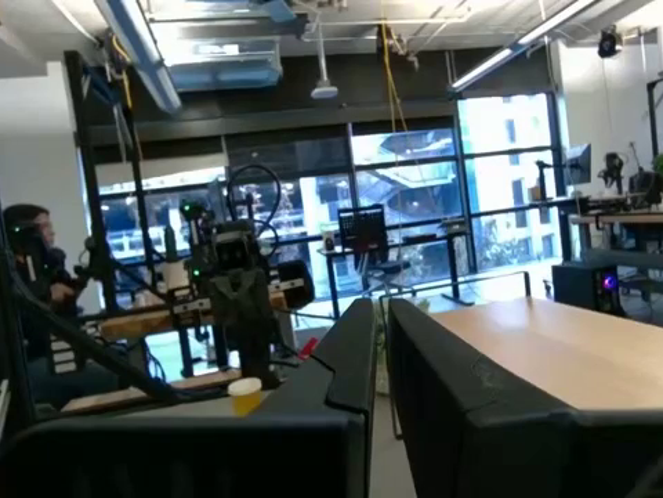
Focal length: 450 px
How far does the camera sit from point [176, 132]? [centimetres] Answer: 374.8 centimetres
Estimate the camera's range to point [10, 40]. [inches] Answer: 110.0 inches
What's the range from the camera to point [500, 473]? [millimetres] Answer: 50 millimetres
